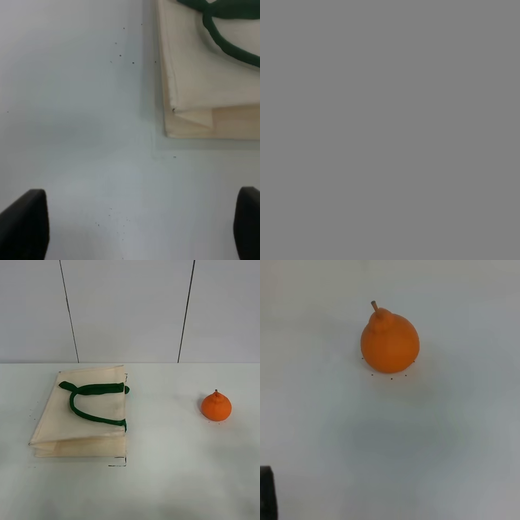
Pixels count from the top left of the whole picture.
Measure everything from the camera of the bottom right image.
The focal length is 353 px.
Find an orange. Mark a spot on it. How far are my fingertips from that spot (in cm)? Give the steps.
Where the fingertips would meet: pixel (403, 487), depth ≈ 12.0 cm
Orange: pixel (389, 341), depth ≈ 39.9 cm
Ahead = object depth - fingertip depth = 39.9 - 12.0 = 27.9 cm
Right of the fingertips ≈ -1.0 cm
Down from the fingertips ≈ -9.6 cm
Straight-line distance = √(ahead² + right² + down²) = √(27.9² + (-1.0)² + (-9.6)²) = 29.5 cm
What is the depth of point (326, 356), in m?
0.47
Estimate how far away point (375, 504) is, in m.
0.34
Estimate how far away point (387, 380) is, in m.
0.44
